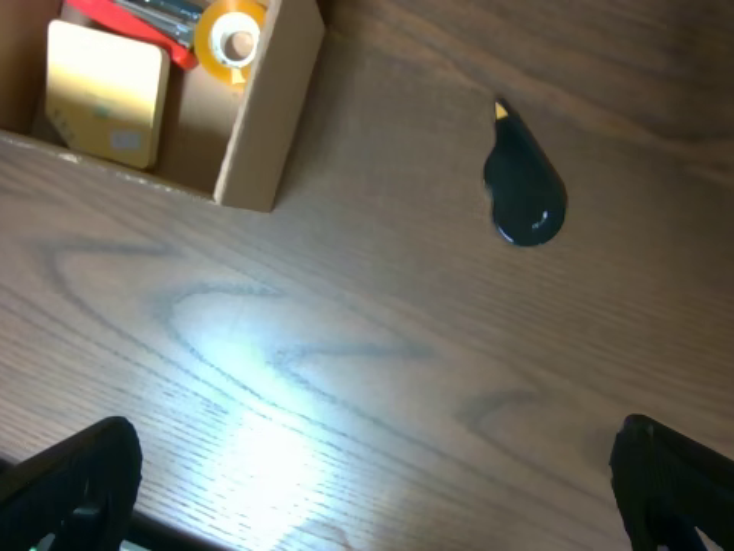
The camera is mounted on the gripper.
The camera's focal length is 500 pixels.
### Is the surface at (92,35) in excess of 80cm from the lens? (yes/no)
no

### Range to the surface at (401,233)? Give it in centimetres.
34.7

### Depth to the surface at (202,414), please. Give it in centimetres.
36.8

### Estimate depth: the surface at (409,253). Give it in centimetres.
34.8

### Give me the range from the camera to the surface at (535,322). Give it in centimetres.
34.6

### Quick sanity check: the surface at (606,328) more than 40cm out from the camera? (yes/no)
no

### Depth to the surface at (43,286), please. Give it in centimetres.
36.8

